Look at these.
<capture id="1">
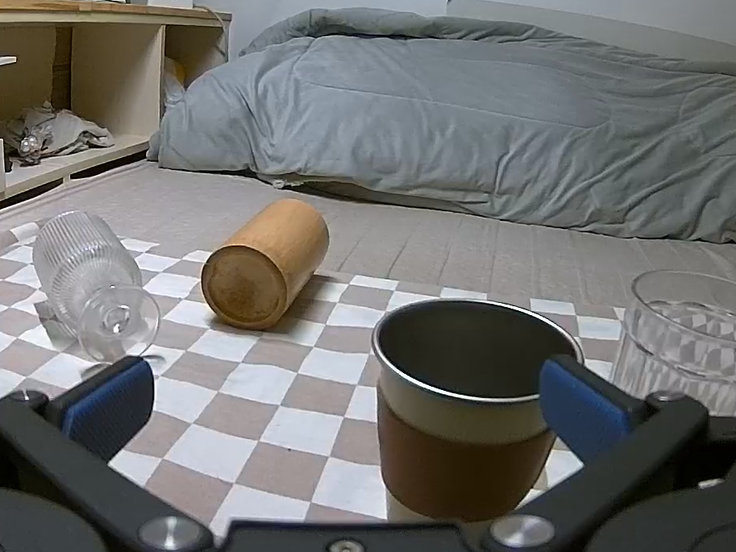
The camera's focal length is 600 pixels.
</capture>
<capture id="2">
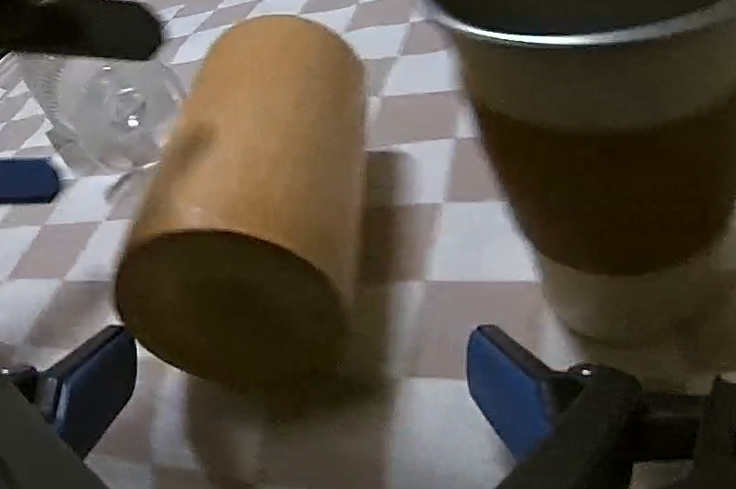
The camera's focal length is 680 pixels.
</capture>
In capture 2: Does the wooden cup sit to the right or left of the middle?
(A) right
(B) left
B
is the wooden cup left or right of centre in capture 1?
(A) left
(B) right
A
